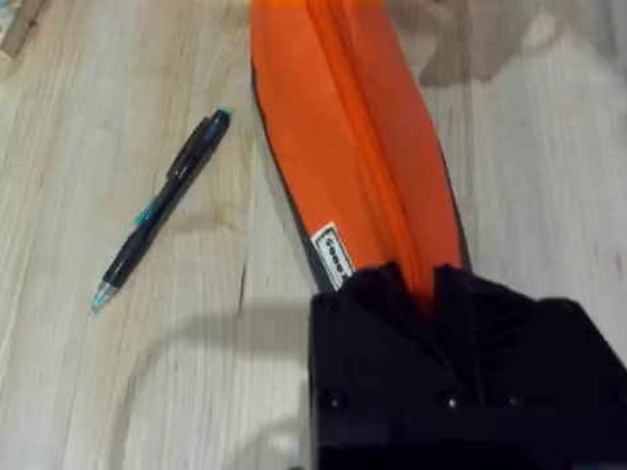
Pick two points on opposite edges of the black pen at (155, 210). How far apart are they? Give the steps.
Real span ≈ 14.6 cm
Edge pixels: (91, 308), (223, 110)
Apparent span = √((223 − 91)² + (308 − 110)²) = 238 px
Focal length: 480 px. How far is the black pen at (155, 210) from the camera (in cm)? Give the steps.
Distance from the camera = focal length × real span ÷ apparent span = 480 × 14.6 ÷ 238 = 29.4 cm
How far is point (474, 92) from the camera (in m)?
0.30
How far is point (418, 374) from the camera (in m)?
0.11
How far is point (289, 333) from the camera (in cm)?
27.0
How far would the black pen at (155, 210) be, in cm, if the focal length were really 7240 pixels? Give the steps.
Distance from the camera = focal length × real span ÷ apparent span = 7240 × 14.6 ÷ 238 = 444.1 cm
